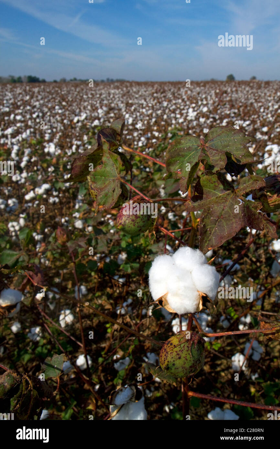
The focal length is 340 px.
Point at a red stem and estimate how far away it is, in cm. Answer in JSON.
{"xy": [143, 155], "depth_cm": 46.4}
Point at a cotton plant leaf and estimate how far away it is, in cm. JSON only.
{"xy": [227, 210], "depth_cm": 36.2}
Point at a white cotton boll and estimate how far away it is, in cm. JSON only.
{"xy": [182, 292], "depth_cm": 35.0}
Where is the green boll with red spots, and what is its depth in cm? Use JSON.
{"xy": [183, 354], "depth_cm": 35.2}
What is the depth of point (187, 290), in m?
0.35
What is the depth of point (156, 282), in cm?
37.3
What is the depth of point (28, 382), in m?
0.42
